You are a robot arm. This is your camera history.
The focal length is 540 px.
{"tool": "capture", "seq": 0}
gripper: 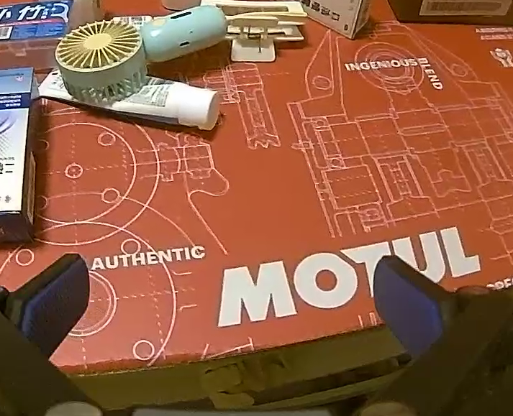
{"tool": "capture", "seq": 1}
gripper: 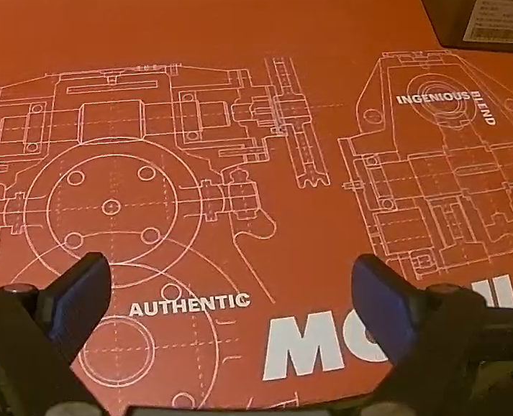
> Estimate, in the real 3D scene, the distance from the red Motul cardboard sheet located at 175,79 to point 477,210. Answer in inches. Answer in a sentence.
They're about 9.6 inches apart.
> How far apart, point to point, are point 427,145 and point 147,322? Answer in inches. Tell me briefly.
Just about 9.2 inches.
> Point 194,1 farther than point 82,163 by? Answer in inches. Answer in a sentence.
Depth difference is 4.1 inches.
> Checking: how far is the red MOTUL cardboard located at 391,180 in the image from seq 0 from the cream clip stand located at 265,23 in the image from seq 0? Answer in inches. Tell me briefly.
Somewhere around 6.1 inches.
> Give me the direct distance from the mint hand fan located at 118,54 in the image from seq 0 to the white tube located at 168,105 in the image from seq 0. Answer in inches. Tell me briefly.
Around 2.0 inches.
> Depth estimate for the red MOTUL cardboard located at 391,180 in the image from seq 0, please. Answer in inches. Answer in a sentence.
The depth is 14.5 inches.
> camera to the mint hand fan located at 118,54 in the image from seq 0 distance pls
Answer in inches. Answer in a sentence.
I'd estimate 13.5 inches.
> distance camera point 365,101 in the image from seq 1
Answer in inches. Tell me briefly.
Roughly 15.8 inches from the viewpoint.
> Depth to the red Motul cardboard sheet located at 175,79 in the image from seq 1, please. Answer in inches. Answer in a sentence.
Its depth is about 15.7 inches.
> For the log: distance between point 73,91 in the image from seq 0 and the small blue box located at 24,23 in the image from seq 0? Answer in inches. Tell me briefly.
About 3.1 inches, straight-line.
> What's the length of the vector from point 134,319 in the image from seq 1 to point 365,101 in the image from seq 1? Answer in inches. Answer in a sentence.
It's about 9.3 inches.
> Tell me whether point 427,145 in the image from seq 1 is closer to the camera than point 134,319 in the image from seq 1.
No
